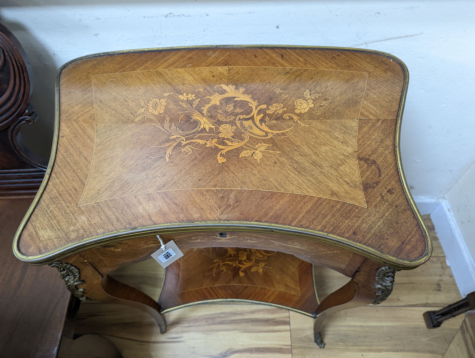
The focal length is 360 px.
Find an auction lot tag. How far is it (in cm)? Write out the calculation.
Location: (167, 254)
Edges: (156, 260), (179, 248)
Size in pixels = sqrt((179 - 156)**2 + (260 - 248)**2) = 26 px
Physical size ~ 4.0 cm
Depth = focal length * physical size / size in pixels = 360 * 4.0 / 26 = 55.4 cm
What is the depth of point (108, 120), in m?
0.584
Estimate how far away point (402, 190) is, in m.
0.500
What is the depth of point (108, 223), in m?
0.488
